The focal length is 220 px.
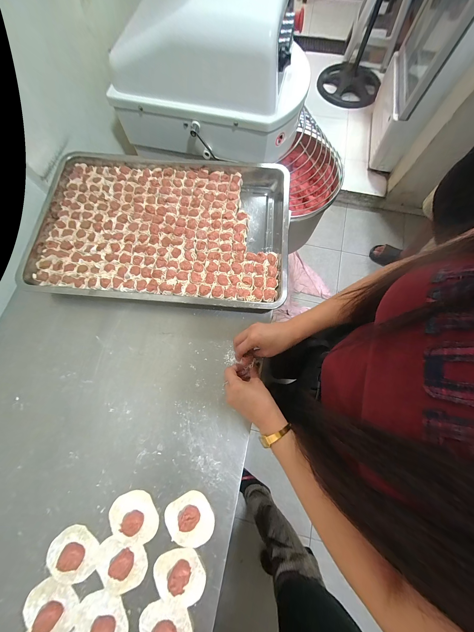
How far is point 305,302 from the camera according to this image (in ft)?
4.42

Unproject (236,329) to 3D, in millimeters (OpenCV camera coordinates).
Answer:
(-2, 31, 487)

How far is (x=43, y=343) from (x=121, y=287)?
209mm

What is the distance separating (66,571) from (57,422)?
23.9cm

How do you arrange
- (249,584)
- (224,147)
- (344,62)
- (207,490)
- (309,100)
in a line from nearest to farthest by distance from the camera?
(207,490)
(224,147)
(249,584)
(309,100)
(344,62)

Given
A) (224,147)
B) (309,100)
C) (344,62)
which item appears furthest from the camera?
(344,62)

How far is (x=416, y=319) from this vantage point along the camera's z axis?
0.16 meters

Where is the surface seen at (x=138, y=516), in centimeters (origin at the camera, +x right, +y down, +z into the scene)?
(-17.6, 35.8, 38.3)

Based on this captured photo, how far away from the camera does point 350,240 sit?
1453 mm

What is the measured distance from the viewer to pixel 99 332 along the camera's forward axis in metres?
0.48

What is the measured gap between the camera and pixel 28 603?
35.3 cm

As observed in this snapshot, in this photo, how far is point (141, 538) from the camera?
0.38m

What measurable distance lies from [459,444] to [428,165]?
169.3cm

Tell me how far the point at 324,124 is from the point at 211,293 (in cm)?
185.2

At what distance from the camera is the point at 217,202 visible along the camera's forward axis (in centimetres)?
53.7

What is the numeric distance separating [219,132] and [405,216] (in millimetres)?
1493

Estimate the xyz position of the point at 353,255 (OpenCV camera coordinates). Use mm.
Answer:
(775, -403, 1425)

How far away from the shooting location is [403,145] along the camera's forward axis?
4.126ft

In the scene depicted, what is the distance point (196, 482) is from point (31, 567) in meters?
0.30

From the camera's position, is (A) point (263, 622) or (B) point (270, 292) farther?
(A) point (263, 622)

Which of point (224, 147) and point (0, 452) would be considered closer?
point (0, 452)

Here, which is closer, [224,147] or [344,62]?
[224,147]

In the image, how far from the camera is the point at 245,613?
3.400 feet
